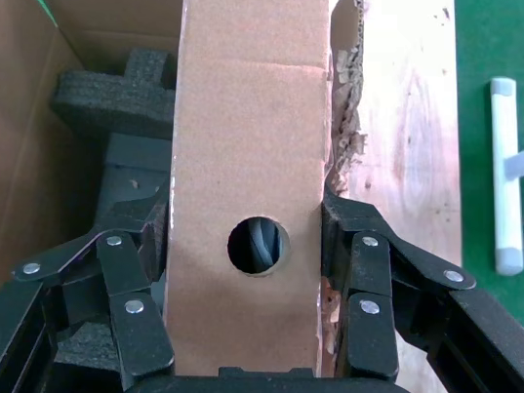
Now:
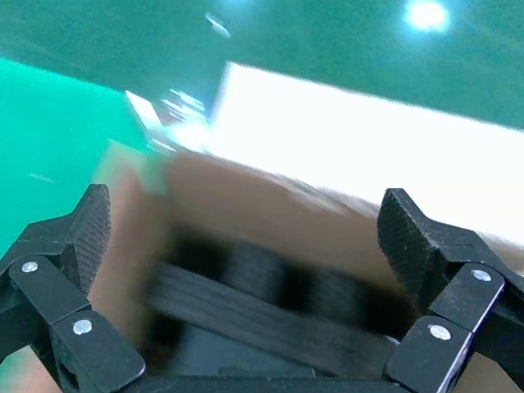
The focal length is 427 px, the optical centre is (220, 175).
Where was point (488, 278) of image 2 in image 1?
on the gripper
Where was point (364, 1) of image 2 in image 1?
out of view
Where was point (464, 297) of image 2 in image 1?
on the gripper
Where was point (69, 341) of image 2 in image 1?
on the gripper
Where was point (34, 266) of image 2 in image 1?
on the gripper
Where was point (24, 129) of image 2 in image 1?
out of view
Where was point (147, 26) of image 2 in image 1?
out of view
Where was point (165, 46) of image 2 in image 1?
out of view
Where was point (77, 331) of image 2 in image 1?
on the gripper
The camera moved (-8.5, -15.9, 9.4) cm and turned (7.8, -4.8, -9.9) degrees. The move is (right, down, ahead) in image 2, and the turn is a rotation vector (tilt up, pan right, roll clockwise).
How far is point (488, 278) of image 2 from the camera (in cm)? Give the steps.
Same point in image 1: it moves with the camera, so can't triangulate
Estimated depth ≈ 9.9 cm
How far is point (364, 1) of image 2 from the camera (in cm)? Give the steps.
Same point in image 1: out of view, so can't triangulate
Estimated depth ≈ 51.6 cm
